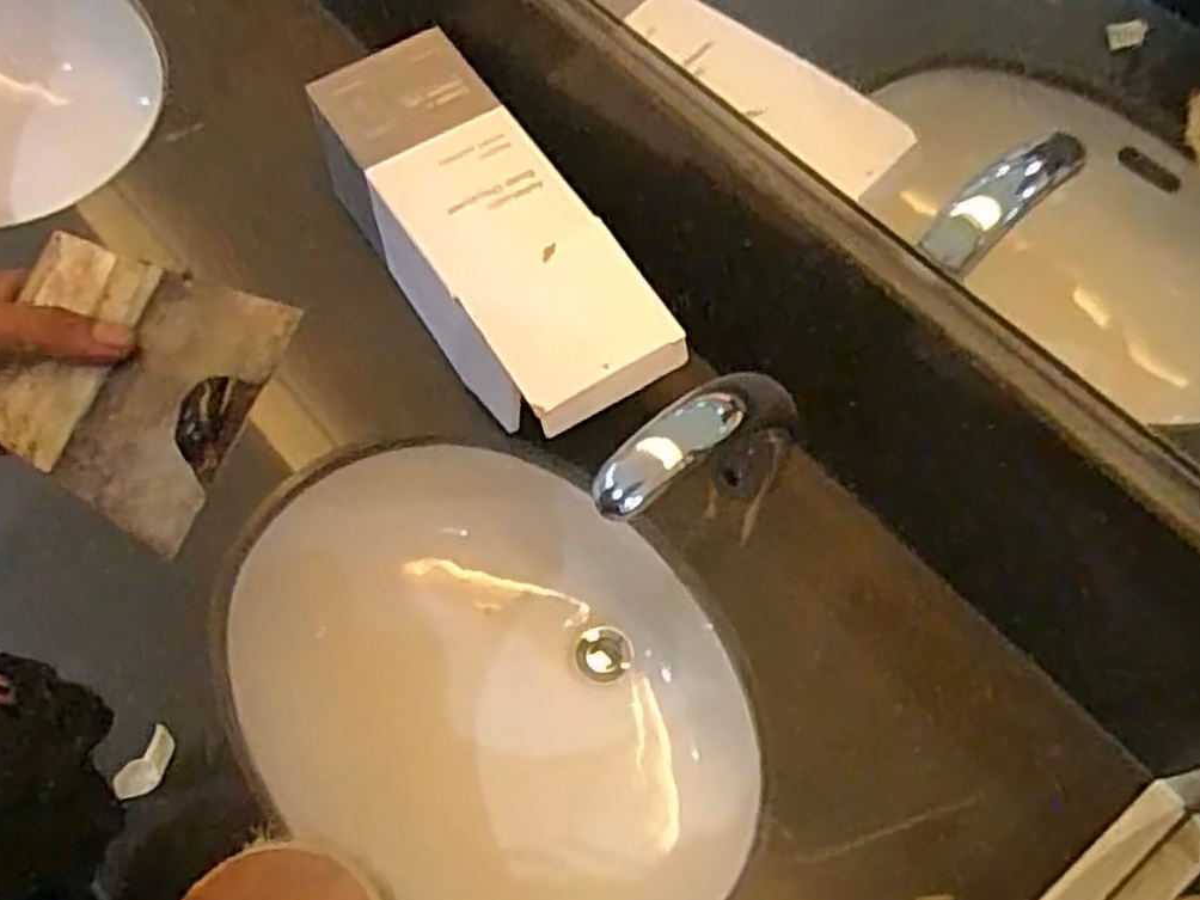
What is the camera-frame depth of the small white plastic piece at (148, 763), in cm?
64.3
